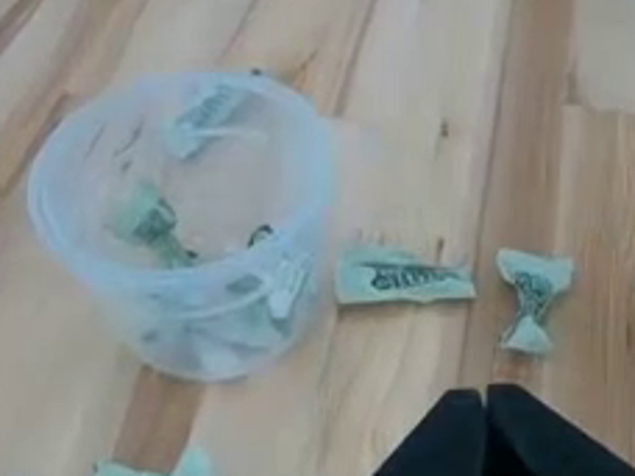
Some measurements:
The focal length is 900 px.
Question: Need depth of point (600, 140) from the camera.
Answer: About 43.2 cm.

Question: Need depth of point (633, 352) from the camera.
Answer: About 35.2 cm.

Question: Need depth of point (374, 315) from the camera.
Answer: About 37.6 cm.

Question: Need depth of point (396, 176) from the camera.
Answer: About 42.8 cm.

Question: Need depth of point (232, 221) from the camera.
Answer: About 41.1 cm.

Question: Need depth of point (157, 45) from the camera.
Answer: About 51.0 cm.

